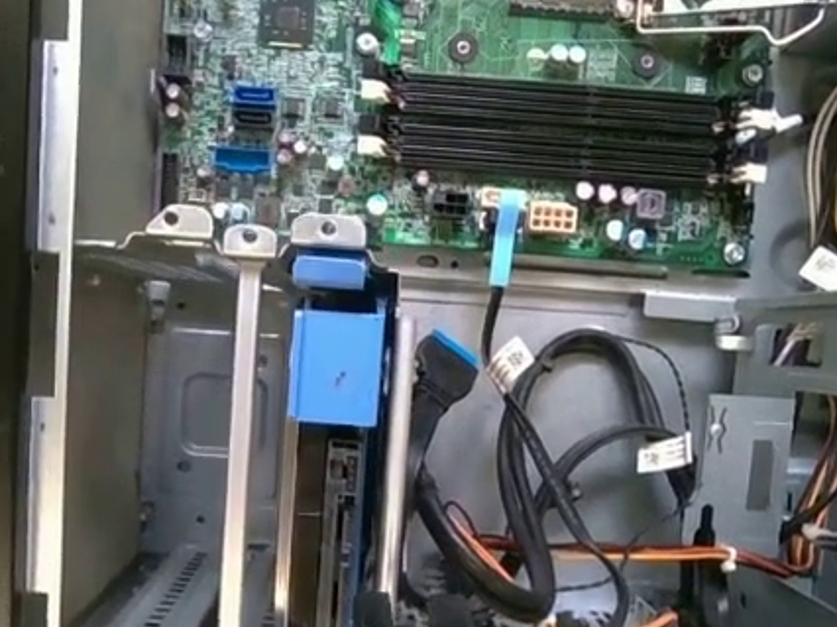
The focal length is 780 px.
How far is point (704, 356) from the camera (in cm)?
33.5
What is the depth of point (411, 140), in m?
0.31
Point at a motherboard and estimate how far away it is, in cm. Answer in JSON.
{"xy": [407, 75], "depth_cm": 30.7}
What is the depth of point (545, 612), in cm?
24.6
